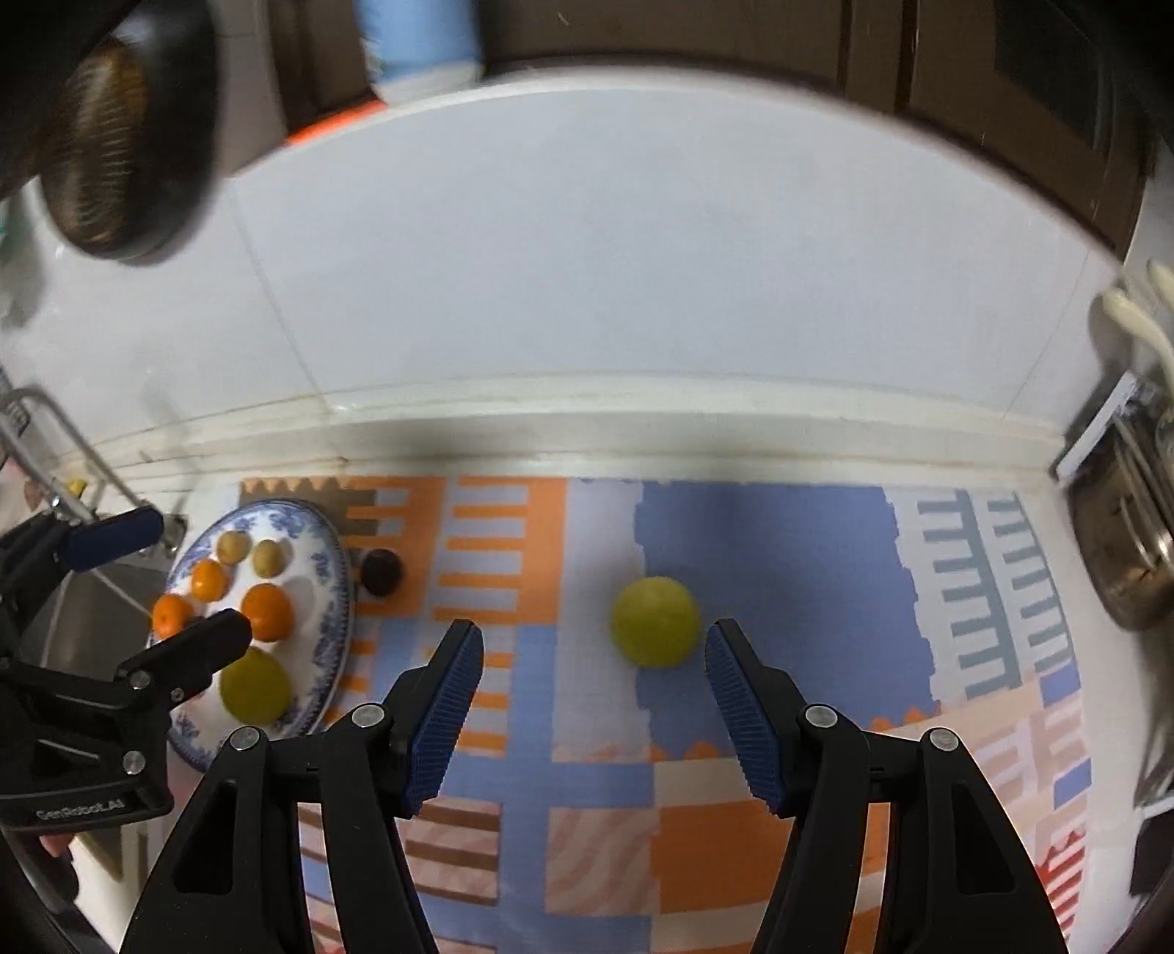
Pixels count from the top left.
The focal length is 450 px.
1. Suppose the camera were aimed squarely at the loose yellow-green fruit at pixel <656, 621>. Which way, left or right, should it pan to center the dark plum at pixel <382, 571>?
A. left
B. right
A
2. Suppose I rotate this shot 90° counterclockwise to make it portrait. Will the loose yellow-green fruit at pixel <656, 621> sit higher or lower in the frame than the dark plum at pixel <382, 571>?
A. lower
B. higher
B
3. Which way should the blue-and-white plate at pixel <334, 587> be pushed to move it toward the middle of the photo, left or right?
A. right
B. left
A
